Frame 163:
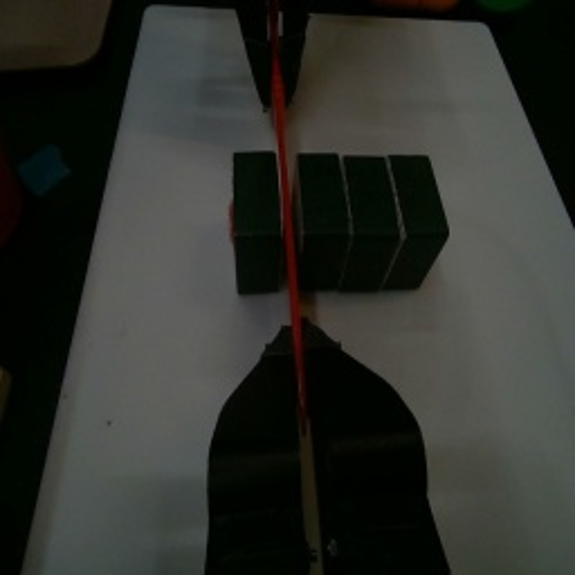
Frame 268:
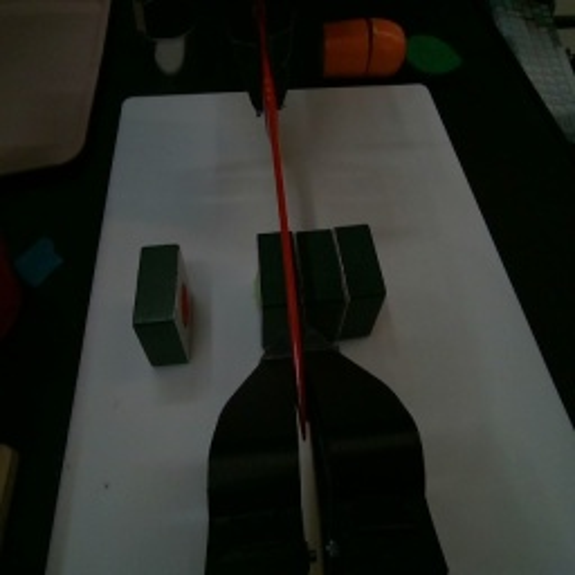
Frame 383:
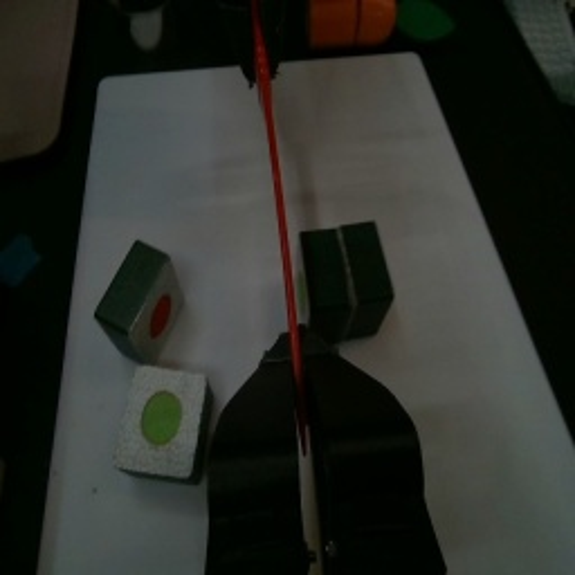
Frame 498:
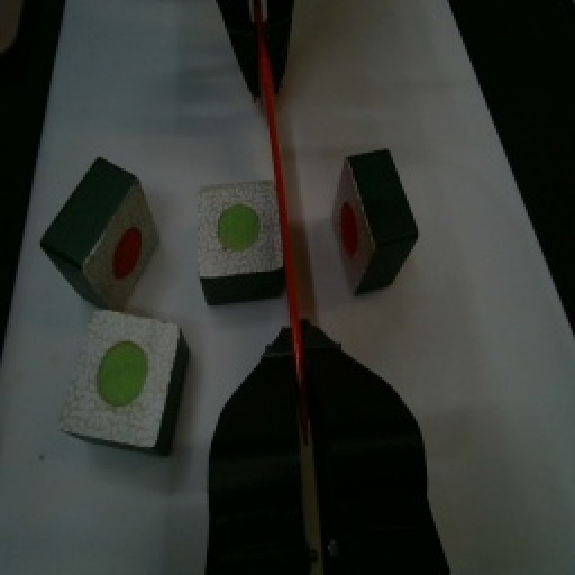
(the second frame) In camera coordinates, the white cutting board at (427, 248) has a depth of 25 cm.
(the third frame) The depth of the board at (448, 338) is 22 cm.
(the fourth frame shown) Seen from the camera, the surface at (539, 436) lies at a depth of 16 cm.
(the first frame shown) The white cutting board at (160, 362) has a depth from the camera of 16 cm.
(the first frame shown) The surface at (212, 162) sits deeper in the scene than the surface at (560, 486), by 5 cm.
